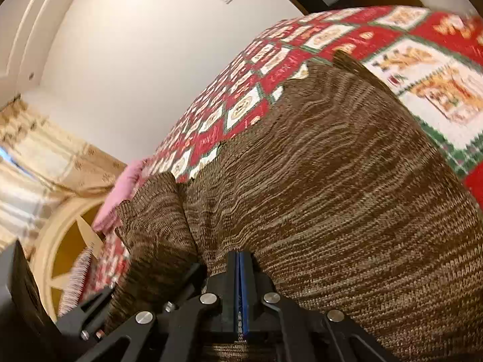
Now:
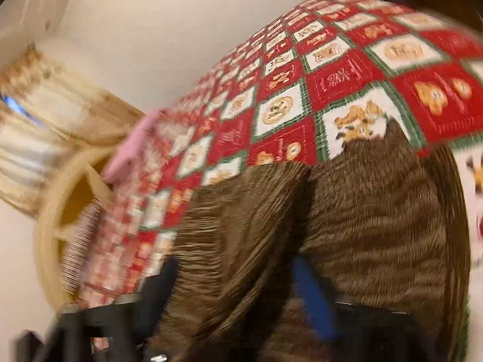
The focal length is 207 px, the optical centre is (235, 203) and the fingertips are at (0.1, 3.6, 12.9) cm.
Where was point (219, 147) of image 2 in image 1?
[199, 150]
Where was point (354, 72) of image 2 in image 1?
[292, 62]
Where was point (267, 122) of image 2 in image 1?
[235, 117]
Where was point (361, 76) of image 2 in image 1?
[297, 62]
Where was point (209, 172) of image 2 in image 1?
[193, 169]
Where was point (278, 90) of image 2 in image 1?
[241, 97]
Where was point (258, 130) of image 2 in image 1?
[228, 125]
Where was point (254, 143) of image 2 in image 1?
[226, 133]
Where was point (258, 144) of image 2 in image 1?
[230, 132]
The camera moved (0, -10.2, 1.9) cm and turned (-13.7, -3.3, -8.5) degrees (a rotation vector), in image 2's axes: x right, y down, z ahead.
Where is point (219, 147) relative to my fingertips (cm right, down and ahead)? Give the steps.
Match in image 1: (199, 150)
Lens distortion: small
Corrected for the turn = (199, 150) rotated by (13.7, 3.3, 8.5) degrees = (221, 89)
Parallax in y = 89 − 147 = -58 px
Pixels from centre = 89 − 203 = -114 px
Depth = (focal length × move down − pixels from centre × move ahead) ÷ parallax = (207 × (-10.2) − (-114) × 1.9) ÷ (-58) = (-2111.4 − (-216.6)) ÷ (-58) = -1894.8 ÷ (-58) = 32.7 cm
Right of the camera ≈ -2.7 cm
Down from the camera ≈ -9.1 cm
From the fingertips = (right, down, depth) − fingertips = (-2.7, -9.1, 32.7) − (0.1, 3.6, 12.9) = (-2.8, -12.7, 19.8) cm
Would closing now pinch that exact spot? no
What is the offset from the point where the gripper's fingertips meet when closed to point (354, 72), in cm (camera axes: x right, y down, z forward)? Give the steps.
Match in image 1: (292, 62)
Lens distortion: too large to triangulate
Depth by eye ≈ 17.0 cm
Right of the camera ≈ 13.4 cm
Down from the camera ≈ -14.9 cm
From the fingertips = (right, down, depth) − fingertips = (13.4, -14.9, 17.0) − (0.1, 3.6, 12.9) = (13.3, -18.5, 4.1) cm
Would closing now pinch that exact spot? no
